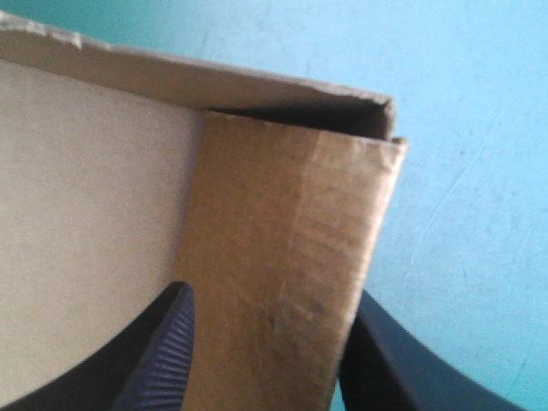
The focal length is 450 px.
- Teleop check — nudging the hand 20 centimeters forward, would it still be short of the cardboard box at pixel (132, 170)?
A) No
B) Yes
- A) No
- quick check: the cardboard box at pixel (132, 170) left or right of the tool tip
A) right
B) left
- B) left
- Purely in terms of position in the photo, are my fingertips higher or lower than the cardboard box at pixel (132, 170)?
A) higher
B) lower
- B) lower
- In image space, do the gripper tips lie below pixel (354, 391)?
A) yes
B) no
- B) no
